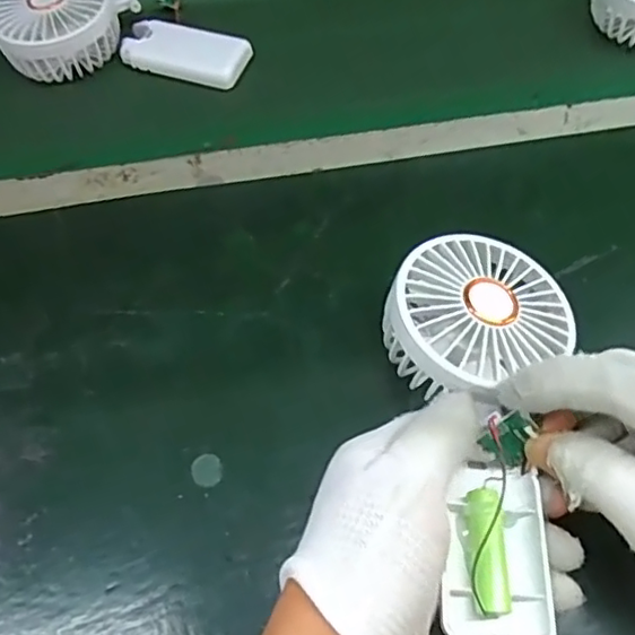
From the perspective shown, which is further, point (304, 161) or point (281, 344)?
point (304, 161)

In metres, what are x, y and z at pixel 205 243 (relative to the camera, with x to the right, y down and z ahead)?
(-0.067, -0.044, 0.404)

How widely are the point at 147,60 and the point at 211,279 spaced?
0.670ft

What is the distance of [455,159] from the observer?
41.8cm

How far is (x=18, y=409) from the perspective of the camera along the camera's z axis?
0.362 meters

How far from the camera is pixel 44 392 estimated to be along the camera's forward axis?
36.4 centimetres

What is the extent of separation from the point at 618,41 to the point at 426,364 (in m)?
0.320

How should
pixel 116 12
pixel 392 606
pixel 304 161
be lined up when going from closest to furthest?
1. pixel 392 606
2. pixel 304 161
3. pixel 116 12

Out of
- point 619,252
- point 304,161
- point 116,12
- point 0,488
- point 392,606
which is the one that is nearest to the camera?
point 392,606

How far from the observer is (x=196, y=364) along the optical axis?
366 mm

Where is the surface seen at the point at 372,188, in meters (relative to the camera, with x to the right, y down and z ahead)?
(0.034, -0.079, 0.413)

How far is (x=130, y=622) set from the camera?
0.311m

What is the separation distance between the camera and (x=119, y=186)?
433mm

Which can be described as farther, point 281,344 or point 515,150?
point 515,150

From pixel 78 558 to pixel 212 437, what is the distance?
0.085 metres

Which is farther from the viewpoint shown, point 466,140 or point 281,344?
point 466,140

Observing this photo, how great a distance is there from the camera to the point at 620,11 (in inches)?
18.13

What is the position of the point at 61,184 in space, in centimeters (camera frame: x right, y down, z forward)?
(-16.6, -8.6, 43.6)

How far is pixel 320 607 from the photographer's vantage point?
9.01 inches

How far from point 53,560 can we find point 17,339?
4.96 inches

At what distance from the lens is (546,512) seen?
0.953 feet

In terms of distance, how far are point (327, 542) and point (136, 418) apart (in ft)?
0.490

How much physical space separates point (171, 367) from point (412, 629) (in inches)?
7.44
